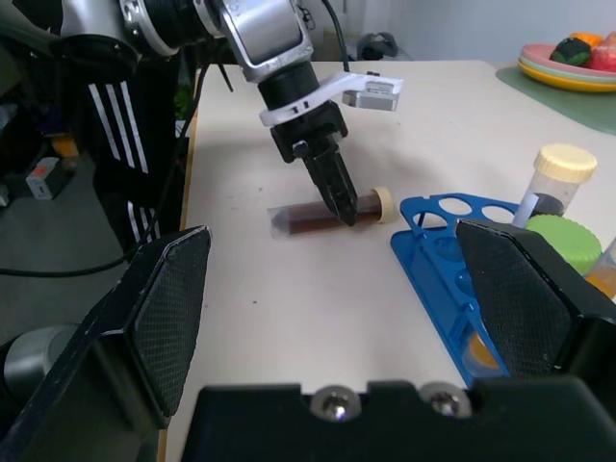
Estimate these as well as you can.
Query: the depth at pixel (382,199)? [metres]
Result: I'd estimate 0.353 metres.
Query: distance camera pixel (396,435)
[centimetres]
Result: Depth: 4.5 centimetres.
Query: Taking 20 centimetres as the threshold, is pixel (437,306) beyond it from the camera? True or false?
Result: True
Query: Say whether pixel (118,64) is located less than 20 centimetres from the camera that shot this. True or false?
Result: False
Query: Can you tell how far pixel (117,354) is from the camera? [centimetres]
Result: That's 6.1 centimetres.
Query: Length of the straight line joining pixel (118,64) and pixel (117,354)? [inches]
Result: They're about 12.8 inches apart.
